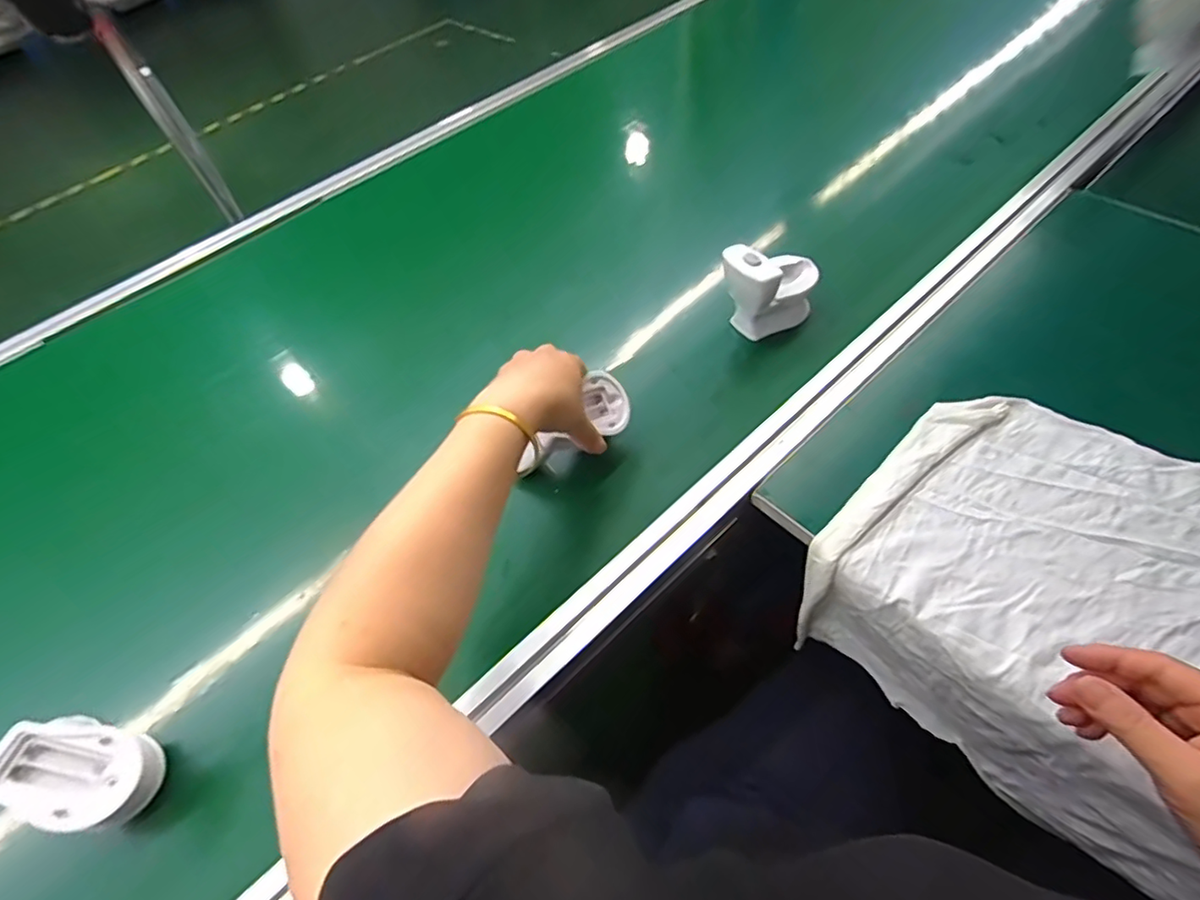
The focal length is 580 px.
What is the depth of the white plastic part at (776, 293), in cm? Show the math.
Edge pixels: (724, 277), (819, 277)
True size ≈ 10.2 cm
Apparent size = 819 − 724 = 95 px
Depth = focal length × true size ÷ apparent size = 580 × 10.2 ÷ 95 = 62.3 cm
